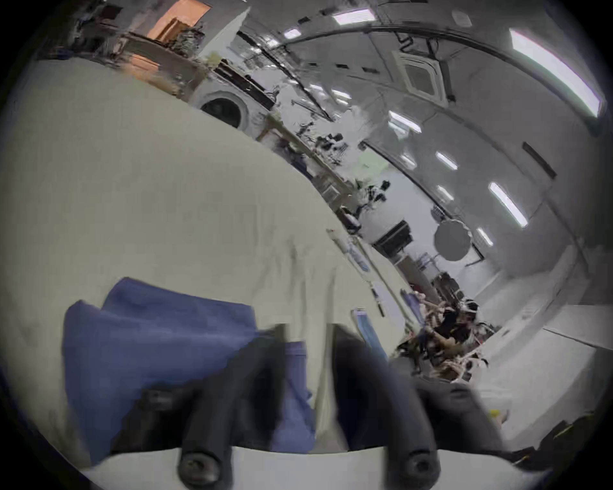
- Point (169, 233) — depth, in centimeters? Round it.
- Point (169, 233) sits about 20 cm away.
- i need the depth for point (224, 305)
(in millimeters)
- Roughly 202 mm from the viewpoint.
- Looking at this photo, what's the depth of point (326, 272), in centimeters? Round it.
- Estimated at 48 cm.
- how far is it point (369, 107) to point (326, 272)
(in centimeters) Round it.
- About 746 cm apart.
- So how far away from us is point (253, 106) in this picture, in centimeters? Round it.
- Around 112 cm.
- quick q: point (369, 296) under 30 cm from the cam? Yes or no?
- no
